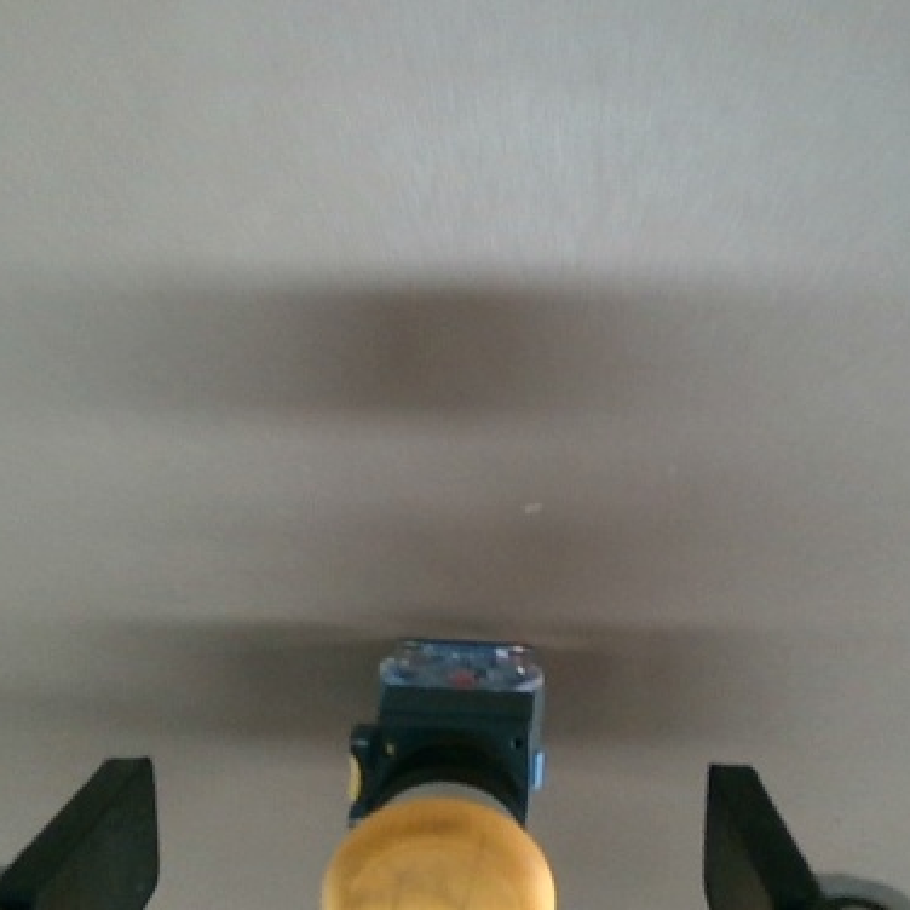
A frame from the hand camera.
1. how much up/down does the arm need to go, in the tool frame, to face the yellow button at pixel (436, 894) straight on
Give it in centimetres. Just the number. Use signs: + is up.
-0.8
